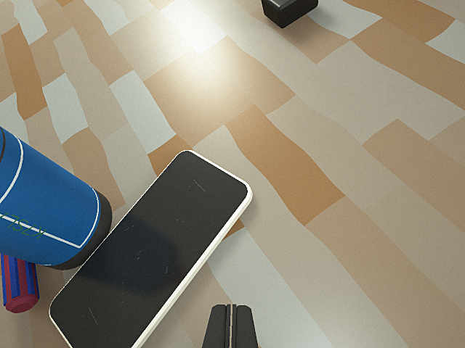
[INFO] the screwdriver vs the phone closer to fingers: the phone
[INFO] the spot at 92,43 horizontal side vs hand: left
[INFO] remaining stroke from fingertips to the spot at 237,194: 11.9cm
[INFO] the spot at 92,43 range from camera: 39.9cm
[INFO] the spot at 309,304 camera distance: 19.0cm
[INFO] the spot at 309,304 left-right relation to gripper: right
